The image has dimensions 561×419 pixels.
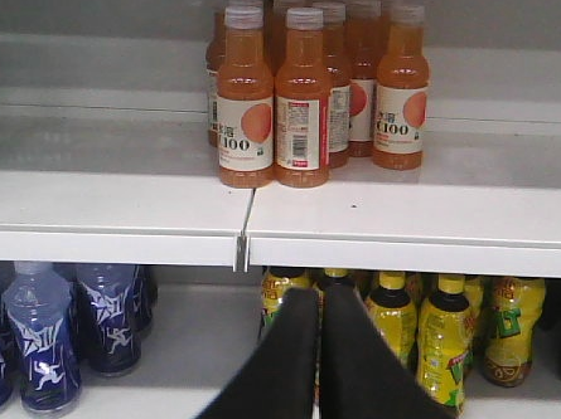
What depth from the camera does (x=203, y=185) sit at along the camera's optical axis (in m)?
0.72

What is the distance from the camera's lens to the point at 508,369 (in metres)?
0.83

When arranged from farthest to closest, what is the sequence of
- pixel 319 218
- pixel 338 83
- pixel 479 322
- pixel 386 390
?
pixel 479 322, pixel 338 83, pixel 319 218, pixel 386 390

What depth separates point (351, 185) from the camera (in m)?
0.73

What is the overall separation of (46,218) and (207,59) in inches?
11.48

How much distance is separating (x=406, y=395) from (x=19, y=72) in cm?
94.9

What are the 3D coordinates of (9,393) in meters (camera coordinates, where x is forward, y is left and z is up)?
(0.828, 0.339, -0.230)

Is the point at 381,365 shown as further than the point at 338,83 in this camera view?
No

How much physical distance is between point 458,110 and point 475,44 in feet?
0.32

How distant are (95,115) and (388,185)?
0.46 m

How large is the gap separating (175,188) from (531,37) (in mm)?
534

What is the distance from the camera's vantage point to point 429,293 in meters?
0.74

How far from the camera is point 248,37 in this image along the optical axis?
655 millimetres

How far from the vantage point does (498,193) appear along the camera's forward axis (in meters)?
0.71

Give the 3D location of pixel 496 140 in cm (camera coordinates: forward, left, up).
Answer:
(87.8, -30.9, 9.9)

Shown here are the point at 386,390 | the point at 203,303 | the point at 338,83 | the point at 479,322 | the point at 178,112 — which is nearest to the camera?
the point at 386,390

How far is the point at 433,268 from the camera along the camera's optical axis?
0.61 m

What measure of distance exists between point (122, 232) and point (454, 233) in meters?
0.33

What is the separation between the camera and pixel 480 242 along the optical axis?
1.999 feet

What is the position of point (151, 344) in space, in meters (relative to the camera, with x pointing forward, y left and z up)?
(0.938, 0.186, -0.196)

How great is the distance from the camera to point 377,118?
0.77m

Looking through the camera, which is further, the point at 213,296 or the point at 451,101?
the point at 213,296

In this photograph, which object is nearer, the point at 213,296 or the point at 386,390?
the point at 386,390
